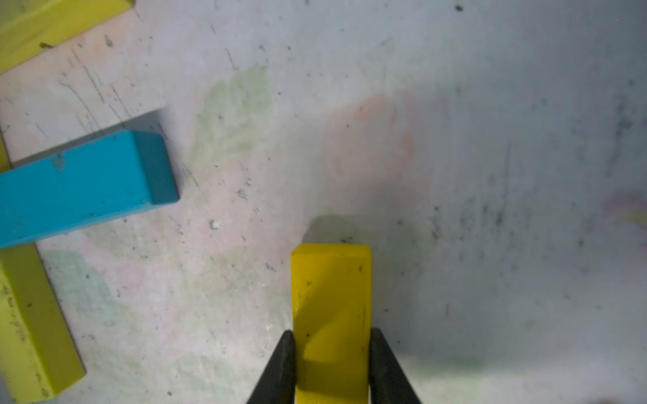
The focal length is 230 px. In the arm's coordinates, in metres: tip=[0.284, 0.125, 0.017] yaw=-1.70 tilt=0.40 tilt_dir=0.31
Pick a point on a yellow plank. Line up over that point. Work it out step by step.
Yellow plank: pixel (330, 297)
Where the gripper would land: (327, 338)
Error right in the picture ≈ 0.002 m
Error up in the picture ≈ 0.021 m
Picture right, in the arm's axes = (cos(yaw), sin(yaw)) = (cos(-1.70), sin(-1.70)) = (-0.129, -0.992)
Picture up, in the arm's axes = (-sin(yaw), cos(yaw)) = (0.992, -0.129)
Move = error right × picture right + error up × picture up = 0.002 × (-0.129, -0.992) + 0.021 × (0.992, -0.129) = (0.021, -0.005) m
Goal = tip + move = (0.284, 0.125) + (0.021, -0.005) = (0.305, 0.120) m
Length of the move = √(0.021² + (-0.005)²) = 0.022 m
Lined up to begin with (within 0.02 m)? 0.022 ≥ 0.02, so no
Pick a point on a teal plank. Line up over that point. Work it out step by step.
Teal plank: pixel (81, 185)
Where the gripper would land: (327, 338)
Error right in the picture ≈ -0.105 m
Error up in the picture ≈ 0.059 m
Picture right, in the arm's axes = (cos(yaw), sin(yaw)) = (cos(-1.70), sin(-1.70)) = (-0.129, -0.992)
Picture up, in the arm's axes = (-sin(yaw), cos(yaw)) = (0.992, -0.129)
Move = error right × picture right + error up × picture up = -0.105 × (-0.129, -0.992) + 0.059 × (0.992, -0.129) = (0.072, 0.097) m
Goal = tip + move = (0.284, 0.125) + (0.072, 0.097) = (0.356, 0.222) m
Length of the move = √(0.072² + 0.097²) = 0.121 m
Lined up to begin with (within 0.02 m)? 0.121 ≥ 0.02, so no
